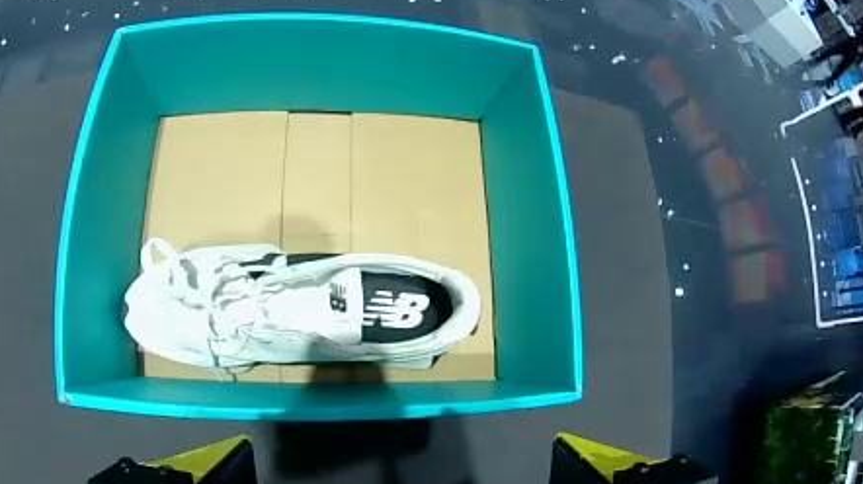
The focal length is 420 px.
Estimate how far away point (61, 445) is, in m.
0.301
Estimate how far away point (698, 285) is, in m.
0.502
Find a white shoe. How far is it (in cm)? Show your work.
Location: (307, 311)
Endpoints: (299, 363), (305, 259)
Size in the image = sqrt((305 - 299)**2 + (363 - 259)**2) = 104 px
Physical size ~ 7.4 cm
Distance from the camera = focal length * physical size / size in the image = 420 * 7.4 / 104 = 29.9 cm
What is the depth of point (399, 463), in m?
0.378
